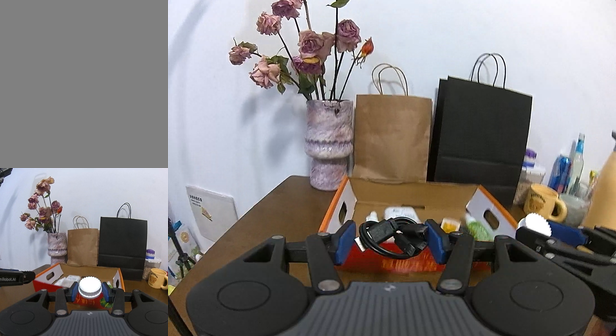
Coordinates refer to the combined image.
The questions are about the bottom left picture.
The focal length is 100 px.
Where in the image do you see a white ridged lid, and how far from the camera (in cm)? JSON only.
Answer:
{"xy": [90, 287], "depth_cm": 13.2}

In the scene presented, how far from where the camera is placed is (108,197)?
0.539 meters

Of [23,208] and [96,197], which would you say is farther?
[23,208]

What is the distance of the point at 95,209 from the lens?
1.912 feet

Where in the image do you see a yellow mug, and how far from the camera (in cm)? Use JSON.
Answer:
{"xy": [157, 279], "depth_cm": 34.1}

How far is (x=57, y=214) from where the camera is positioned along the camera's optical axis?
0.431 m

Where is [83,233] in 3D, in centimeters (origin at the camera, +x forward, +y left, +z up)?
(57.6, 0.4, 11.5)

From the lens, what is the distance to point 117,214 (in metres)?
0.524

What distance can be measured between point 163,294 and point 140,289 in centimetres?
11.8

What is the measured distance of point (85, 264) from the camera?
0.576 meters

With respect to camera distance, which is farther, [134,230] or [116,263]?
[116,263]

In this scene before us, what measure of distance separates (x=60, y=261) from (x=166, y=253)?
72.5 cm

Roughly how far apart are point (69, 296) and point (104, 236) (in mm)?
435

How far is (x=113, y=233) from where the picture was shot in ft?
1.542

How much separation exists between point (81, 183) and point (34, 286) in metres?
0.701

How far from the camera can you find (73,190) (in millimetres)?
607

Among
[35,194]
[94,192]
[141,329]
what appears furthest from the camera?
[94,192]

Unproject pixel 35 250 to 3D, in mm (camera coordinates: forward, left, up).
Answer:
(811, 451, 25)

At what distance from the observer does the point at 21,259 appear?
0.915 m
